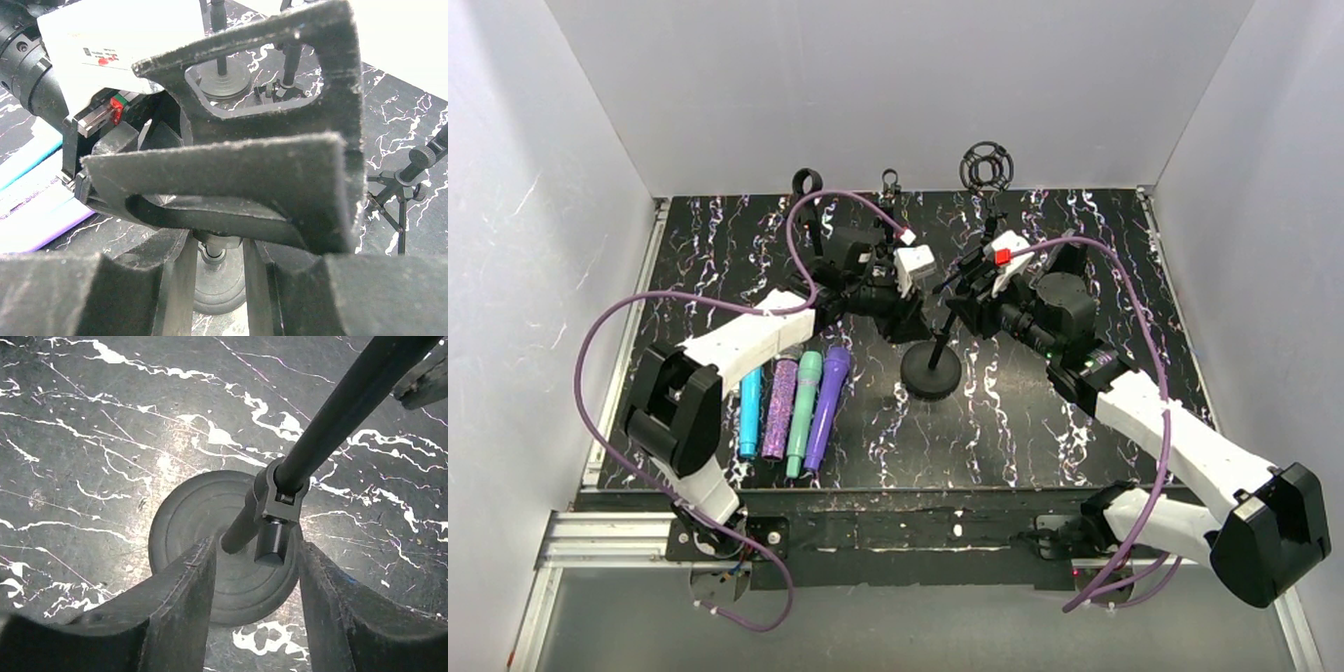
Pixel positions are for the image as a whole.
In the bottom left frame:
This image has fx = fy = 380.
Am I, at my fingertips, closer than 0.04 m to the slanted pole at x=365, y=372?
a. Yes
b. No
b
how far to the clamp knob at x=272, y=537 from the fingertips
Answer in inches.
0.3 in
